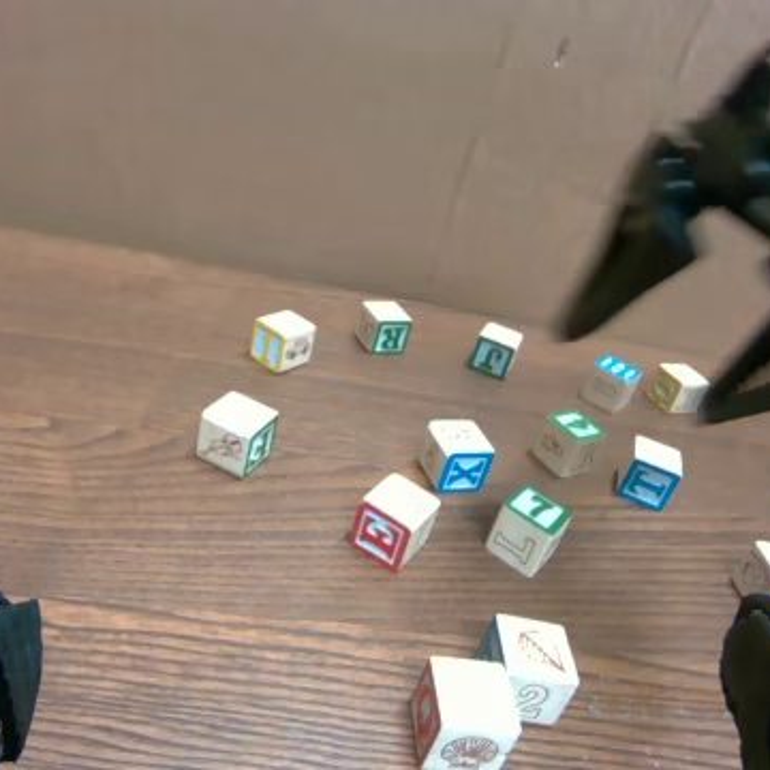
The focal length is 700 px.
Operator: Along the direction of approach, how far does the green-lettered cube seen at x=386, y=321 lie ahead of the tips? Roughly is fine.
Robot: 0.41m.
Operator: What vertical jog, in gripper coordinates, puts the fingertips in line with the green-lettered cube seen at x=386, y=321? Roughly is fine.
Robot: You'd move 0.11m down.
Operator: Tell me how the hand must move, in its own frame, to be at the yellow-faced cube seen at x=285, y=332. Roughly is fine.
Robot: Go 0.05m to the left, 0.10m down and 0.36m forward.
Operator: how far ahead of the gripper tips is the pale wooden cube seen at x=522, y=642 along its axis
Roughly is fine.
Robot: 0.14m from the fingertips.
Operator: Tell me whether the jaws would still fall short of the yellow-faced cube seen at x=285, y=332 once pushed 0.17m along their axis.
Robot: Yes
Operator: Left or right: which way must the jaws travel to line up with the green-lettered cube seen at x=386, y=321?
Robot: The green-lettered cube seen at x=386, y=321? right.
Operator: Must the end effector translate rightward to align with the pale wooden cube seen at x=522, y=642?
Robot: Yes
